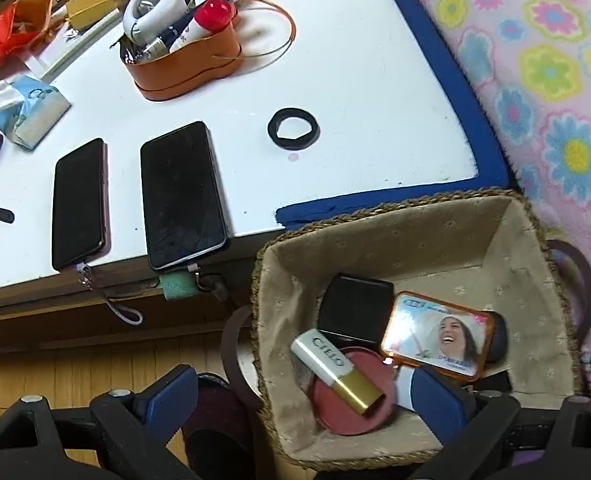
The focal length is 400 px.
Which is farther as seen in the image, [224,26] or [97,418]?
[224,26]

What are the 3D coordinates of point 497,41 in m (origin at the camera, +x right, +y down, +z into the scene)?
(0.202, -0.208, 0.340)

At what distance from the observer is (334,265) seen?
356mm

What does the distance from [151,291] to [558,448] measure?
16.62 inches

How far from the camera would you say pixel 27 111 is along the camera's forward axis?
45.1cm

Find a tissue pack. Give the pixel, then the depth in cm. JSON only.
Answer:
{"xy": [25, 109], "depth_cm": 45.1}

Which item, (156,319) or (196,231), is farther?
(156,319)

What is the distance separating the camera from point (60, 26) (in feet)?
2.07

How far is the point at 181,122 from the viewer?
436 mm

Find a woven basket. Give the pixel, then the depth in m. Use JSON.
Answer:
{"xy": [388, 209], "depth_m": 0.318}

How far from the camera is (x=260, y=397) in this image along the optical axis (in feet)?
0.92

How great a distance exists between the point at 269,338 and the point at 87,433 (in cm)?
22.6

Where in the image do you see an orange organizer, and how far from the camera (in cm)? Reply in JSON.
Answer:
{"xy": [188, 60], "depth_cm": 42.1}

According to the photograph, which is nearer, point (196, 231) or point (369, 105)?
point (196, 231)

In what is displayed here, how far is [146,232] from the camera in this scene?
0.36 metres

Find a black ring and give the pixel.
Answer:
(293,128)

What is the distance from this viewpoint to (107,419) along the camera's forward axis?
0.08 m

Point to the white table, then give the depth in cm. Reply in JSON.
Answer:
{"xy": [356, 60], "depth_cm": 43.3}

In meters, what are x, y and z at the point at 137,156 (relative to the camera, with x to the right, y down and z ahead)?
(-0.179, -0.097, 0.428)

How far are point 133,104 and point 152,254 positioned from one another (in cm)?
23.6

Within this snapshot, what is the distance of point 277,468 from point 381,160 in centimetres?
44.6

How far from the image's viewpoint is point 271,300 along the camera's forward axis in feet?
1.06

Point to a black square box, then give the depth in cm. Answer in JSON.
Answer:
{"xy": [356, 304], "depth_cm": 34.1}
